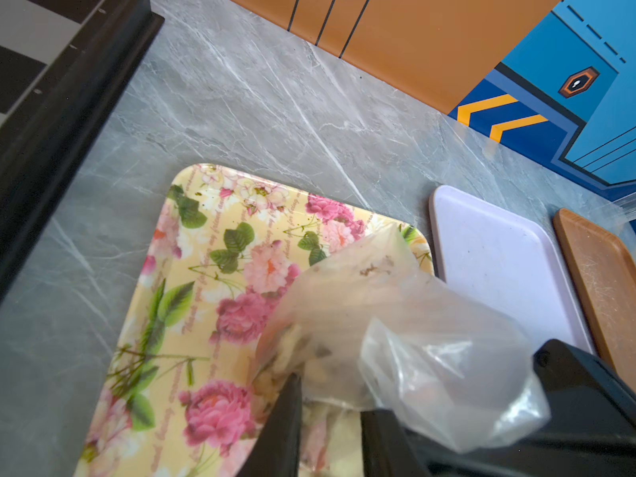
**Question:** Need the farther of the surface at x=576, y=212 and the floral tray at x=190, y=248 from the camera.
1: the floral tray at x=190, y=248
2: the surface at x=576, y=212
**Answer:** 2

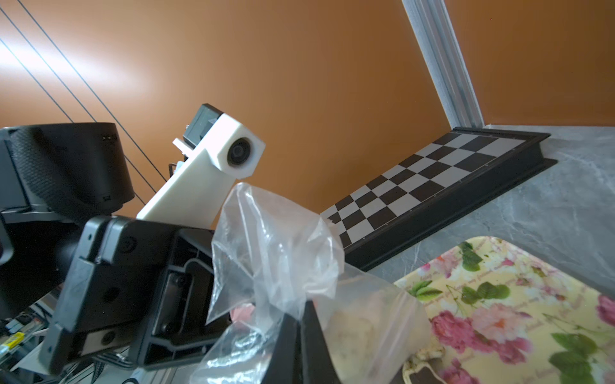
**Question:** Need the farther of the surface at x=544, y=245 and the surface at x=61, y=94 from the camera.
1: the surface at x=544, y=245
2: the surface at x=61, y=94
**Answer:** 2

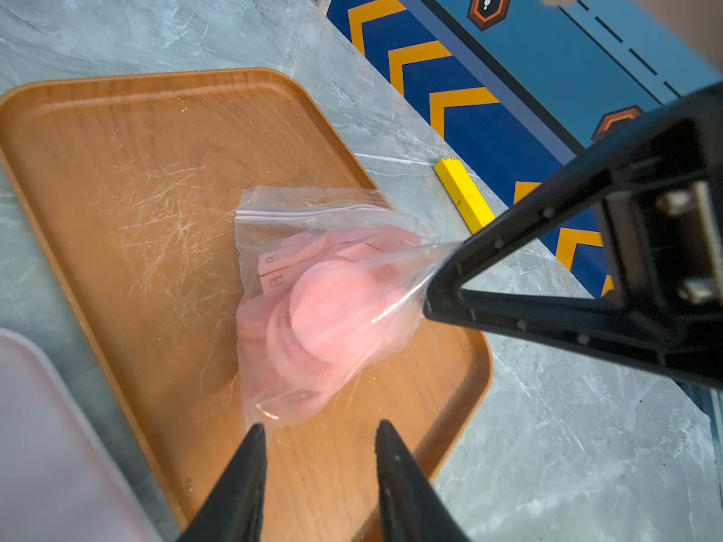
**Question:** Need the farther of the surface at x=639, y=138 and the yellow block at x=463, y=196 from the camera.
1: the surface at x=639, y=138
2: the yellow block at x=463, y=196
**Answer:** 2

